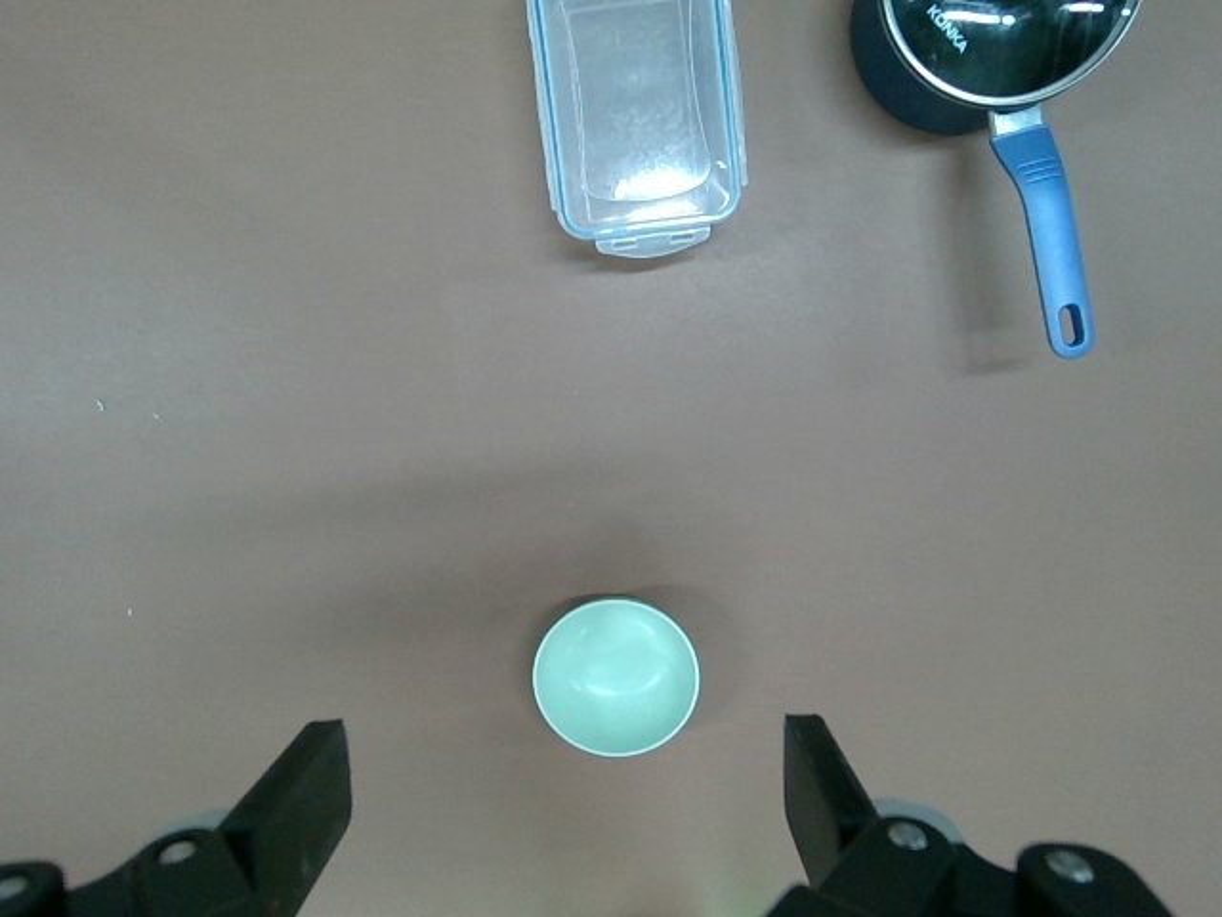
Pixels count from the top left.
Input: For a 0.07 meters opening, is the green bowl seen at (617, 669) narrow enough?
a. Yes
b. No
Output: b
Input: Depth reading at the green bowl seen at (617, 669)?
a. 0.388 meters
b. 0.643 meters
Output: b
